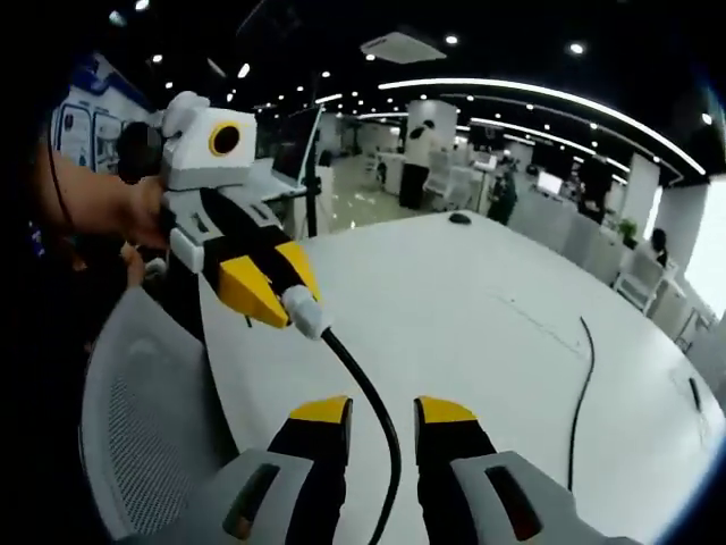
Of the surface at (380, 178) and the surface at (553, 257), which sits deeper in the scene? Tell me briefly.
the surface at (380, 178)

Which of the surface at (504, 97) and the surface at (220, 124) is the camera farther from? Tell me briefly.
My answer is the surface at (504, 97).

Which is further off, the surface at (463, 126) or the surface at (374, 453)? Tell me briefly.
The surface at (463, 126).

Let me check the distance from the surface at (504, 97) to the surface at (220, 124). (in inches) Tell me briefly.
250.0in or so.

How far from the camera would you say the surface at (522, 299) is? (in inches) Tell me briefly.
Approximately 20.4in.

